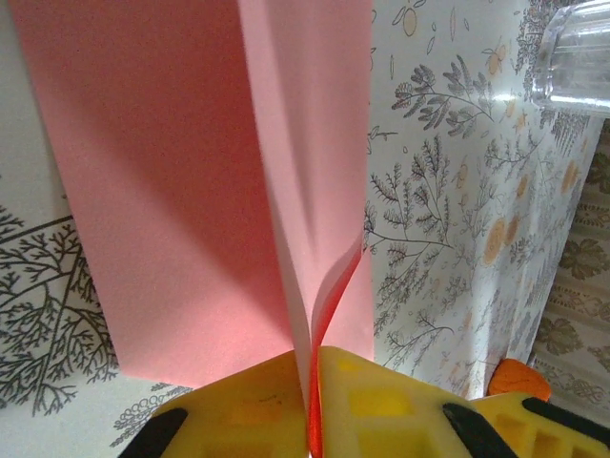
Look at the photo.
1. From where the camera is, is the surface at (214,415) the more distant one compared to the surface at (575,97)? (yes/no)
no
2. How far does the surface at (384,388) lie from the point of view of this shot?
roughly 7.1cm
3. Judging from the image, how far is the surface at (214,415) from the surface at (17,381)?
roughly 4.8cm
4. I want to know how far the surface at (384,388) is from the surface at (166,155).
roughly 6.9cm
5. Compute the depth of the surface at (17,381) in camera coordinates.
roughly 7.7cm
6. What is the distance between the camera and the surface at (445,275)?
roughly 23.6cm
7. If I'm looking through this camera, how far away is the surface at (166,155)?
roughly 8.6cm
